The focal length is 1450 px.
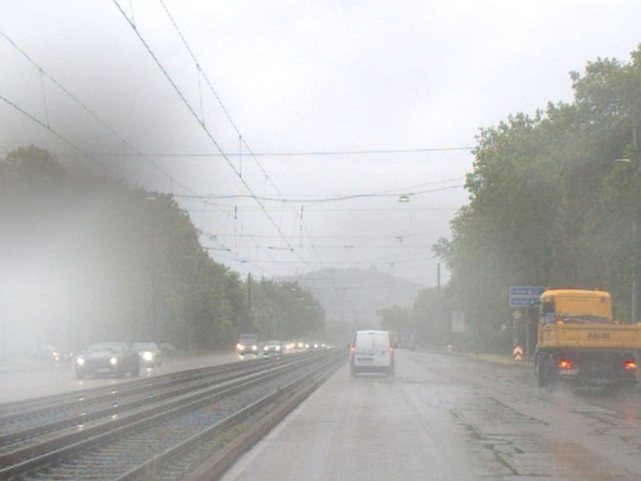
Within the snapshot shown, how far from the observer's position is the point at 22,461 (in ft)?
63.8

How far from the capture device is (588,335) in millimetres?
40223

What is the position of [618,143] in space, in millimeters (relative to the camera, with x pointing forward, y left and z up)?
(76309, -15727, 4897)

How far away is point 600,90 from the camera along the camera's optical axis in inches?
2942

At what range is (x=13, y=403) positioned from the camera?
33.2 m

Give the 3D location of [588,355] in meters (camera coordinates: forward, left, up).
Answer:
(40.71, -7.59, -3.10)

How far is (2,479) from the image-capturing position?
53.6 ft

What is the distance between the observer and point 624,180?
64.7m

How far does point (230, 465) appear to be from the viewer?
1662 centimetres

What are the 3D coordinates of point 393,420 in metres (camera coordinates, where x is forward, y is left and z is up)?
(25.91, -1.31, -3.08)

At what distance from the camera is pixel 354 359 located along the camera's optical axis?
2195 inches

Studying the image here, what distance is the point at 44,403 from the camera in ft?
116
